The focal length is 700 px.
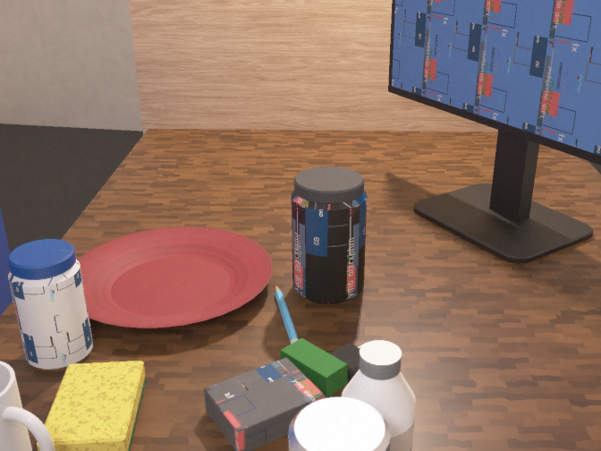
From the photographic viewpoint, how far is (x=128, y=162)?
1248mm

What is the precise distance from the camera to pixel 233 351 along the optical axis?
733mm

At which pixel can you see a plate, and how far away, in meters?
[172, 276], 0.868 meters

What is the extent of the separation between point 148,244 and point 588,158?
571 millimetres

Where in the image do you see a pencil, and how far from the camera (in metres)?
(285,316), 0.775 metres

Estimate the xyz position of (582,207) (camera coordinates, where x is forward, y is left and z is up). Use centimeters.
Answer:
(105.5, -43.3, 2.8)

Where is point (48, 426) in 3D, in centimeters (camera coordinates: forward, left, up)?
(59.9, 21.2, -16.9)

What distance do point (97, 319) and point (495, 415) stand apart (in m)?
0.417

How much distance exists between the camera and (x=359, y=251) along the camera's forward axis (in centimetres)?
79.5

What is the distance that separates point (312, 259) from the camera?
0.786 metres

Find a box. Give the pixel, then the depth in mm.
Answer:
(259, 404), 615 mm

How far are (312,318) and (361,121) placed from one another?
69.5 cm

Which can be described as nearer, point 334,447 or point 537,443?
point 334,447

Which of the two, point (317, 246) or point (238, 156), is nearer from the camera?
point (317, 246)

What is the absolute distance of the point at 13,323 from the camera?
787 mm

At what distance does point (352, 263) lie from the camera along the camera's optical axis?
79.3 cm

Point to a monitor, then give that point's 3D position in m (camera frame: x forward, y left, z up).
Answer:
(562,97), at (0.858, -0.328, 0.159)

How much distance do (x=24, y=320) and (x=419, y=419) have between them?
385 millimetres

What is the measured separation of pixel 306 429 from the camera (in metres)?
0.448

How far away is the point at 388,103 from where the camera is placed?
137.9 centimetres
